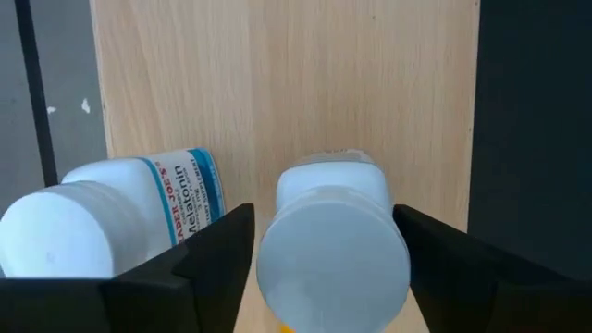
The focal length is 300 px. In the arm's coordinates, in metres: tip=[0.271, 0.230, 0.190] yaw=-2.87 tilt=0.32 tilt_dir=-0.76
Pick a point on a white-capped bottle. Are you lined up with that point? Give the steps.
White-capped bottle: pixel (333, 245)
Where the gripper would land: (326, 221)
Gap right in the image ≈ 0.005 m
Gap up in the image ≈ 0.004 m
Image right, in the arm's axes = (cos(yaw), sin(yaw)) = (cos(-2.87), sin(-2.87)) = (-0.963, -0.268)
Image up, in the arm's axes = (-sin(yaw), cos(yaw)) = (0.268, -0.963)
Move = gap right · image right + gap up · image up = 0.005 · (-0.963, -0.268) + 0.004 · (0.268, -0.963) = (-0.004, -0.005) m
Goal = tip + move = (0.271, 0.230) + (-0.004, -0.005) = (0.267, 0.225) m
Distance to move = √((-0.004)² + (-0.005)²) = 0.006 m
Lined up (within 0.02 m)? 0.006 < 0.02, so yes
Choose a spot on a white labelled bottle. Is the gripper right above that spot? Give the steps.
White labelled bottle: pixel (111, 213)
Where the gripper would land: (326, 221)
Gap right in the image ≈ -0.061 m
Gap up in the image ≈ 0.008 m
Image right, in the arm's axes = (cos(yaw), sin(yaw)) = (cos(-2.87), sin(-2.87)) = (-0.963, -0.268)
Image up, in the arm's axes = (-sin(yaw), cos(yaw)) = (0.268, -0.963)
Move = gap right · image right + gap up · image up = -0.061 · (-0.963, -0.268) + 0.008 · (0.268, -0.963) = (0.061, 0.009) m
Goal = tip + move = (0.271, 0.230) + (0.061, 0.009) = (0.332, 0.239) m
Distance to move = √(0.061² + 0.009²) = 0.062 m
Lined up (within 0.02 m)? 0.062 ≥ 0.02, so no
